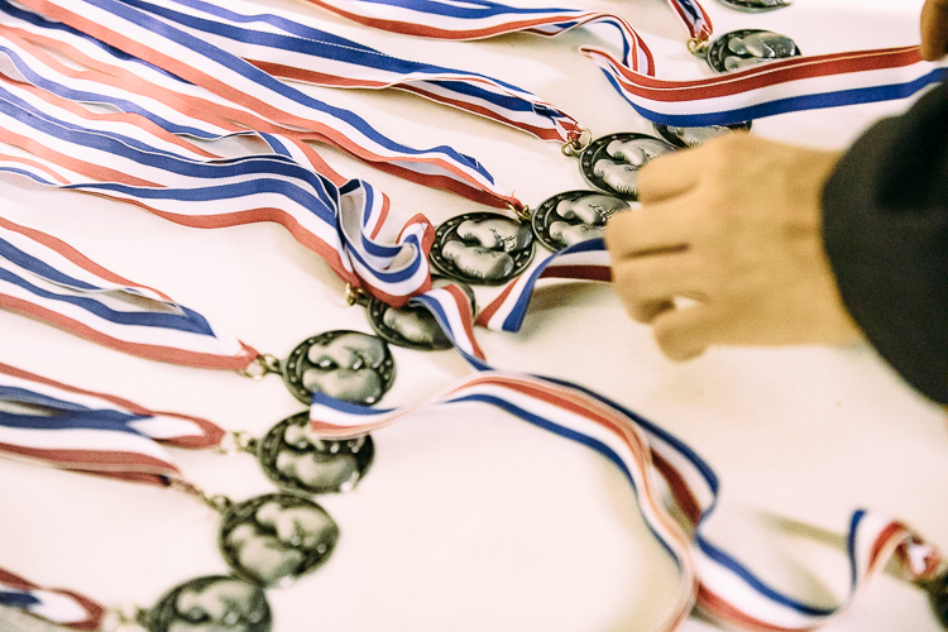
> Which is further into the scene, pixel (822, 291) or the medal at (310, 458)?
the medal at (310, 458)
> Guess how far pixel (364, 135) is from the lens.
23.6 inches
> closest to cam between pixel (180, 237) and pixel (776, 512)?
pixel (776, 512)
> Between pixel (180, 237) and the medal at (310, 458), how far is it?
6.1 inches
